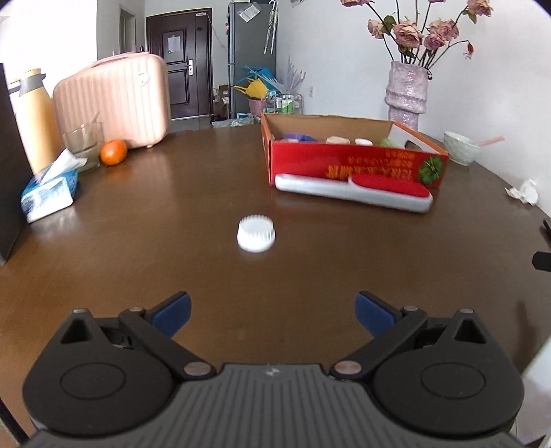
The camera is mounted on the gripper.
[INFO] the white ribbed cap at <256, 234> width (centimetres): 4.1
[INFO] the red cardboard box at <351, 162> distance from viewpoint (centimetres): 36.6
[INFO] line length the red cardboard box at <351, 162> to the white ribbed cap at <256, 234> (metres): 0.200
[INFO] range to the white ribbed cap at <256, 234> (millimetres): 262
